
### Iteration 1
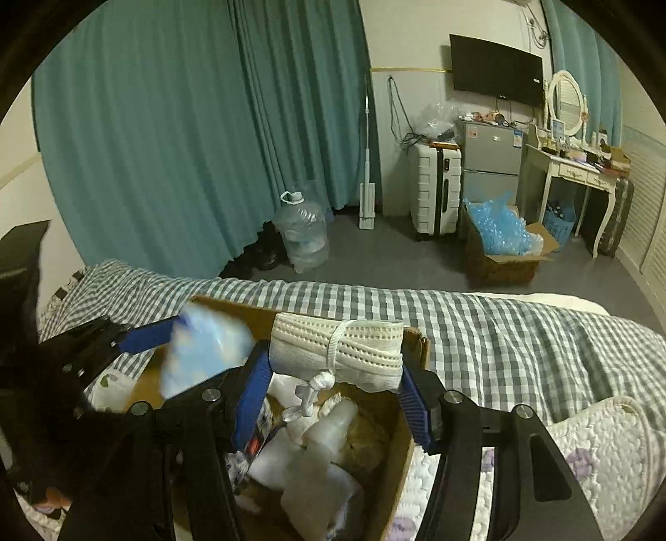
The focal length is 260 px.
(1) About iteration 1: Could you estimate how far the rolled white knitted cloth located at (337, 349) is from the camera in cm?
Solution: 10.5 cm
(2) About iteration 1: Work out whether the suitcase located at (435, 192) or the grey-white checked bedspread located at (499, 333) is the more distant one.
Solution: The suitcase

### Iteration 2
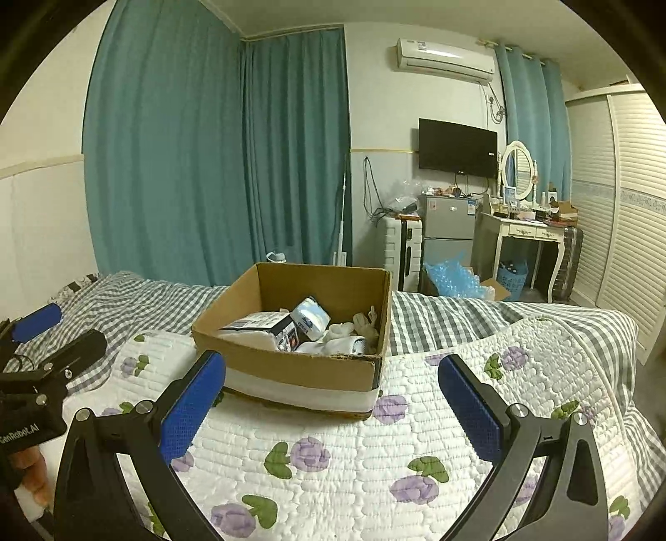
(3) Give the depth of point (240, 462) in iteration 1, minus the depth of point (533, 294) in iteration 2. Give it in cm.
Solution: -169.4 cm
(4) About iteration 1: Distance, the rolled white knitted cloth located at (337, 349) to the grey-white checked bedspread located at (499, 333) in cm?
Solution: 27.7 cm
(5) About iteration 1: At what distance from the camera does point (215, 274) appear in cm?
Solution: 147.6 cm
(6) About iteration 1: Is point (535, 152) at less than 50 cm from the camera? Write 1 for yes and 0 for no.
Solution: 0
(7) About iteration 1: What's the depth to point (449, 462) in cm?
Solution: 4.8 cm
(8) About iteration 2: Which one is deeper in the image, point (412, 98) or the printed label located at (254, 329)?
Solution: Point (412, 98)
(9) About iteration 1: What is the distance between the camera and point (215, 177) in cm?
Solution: 140.1 cm
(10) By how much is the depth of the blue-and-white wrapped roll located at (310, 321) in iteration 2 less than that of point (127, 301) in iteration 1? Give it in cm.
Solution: 7.3 cm
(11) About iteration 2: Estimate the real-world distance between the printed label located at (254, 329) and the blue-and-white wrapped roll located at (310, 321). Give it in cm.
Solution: 9.6 cm
